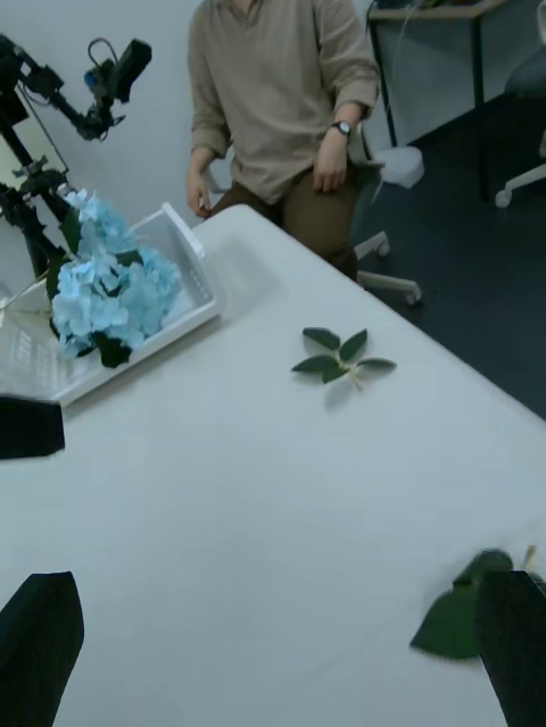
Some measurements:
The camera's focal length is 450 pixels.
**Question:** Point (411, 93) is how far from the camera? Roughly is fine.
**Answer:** 91 inches

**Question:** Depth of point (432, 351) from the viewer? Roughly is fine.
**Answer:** 21 inches

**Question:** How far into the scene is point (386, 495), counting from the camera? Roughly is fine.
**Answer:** 17 inches

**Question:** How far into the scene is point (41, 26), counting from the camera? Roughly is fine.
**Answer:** 67 inches

